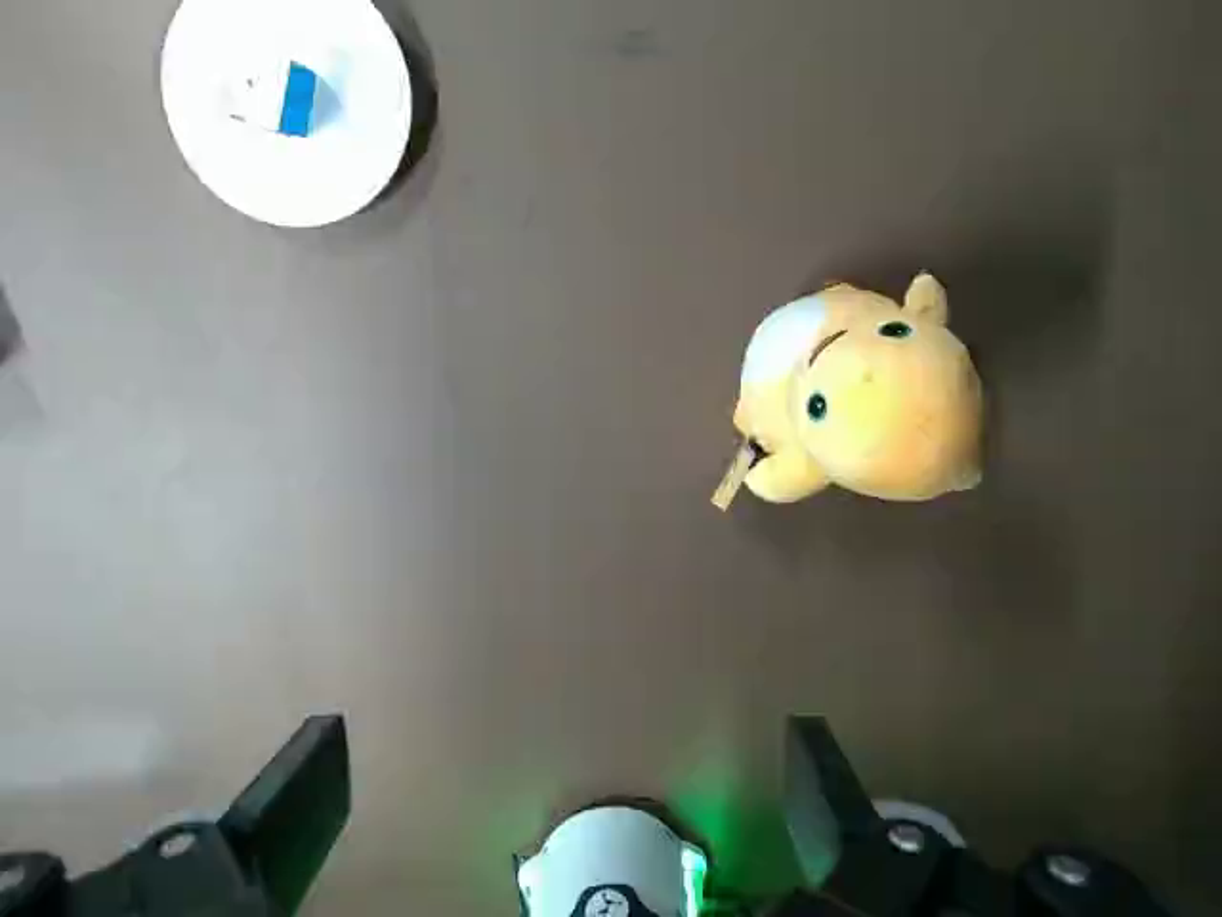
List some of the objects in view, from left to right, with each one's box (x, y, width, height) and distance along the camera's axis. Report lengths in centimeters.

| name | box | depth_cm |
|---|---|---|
| white round container | [160, 0, 252, 227] | 54.5 |
| yellow plush toy | [714, 273, 269, 235] | 40.8 |

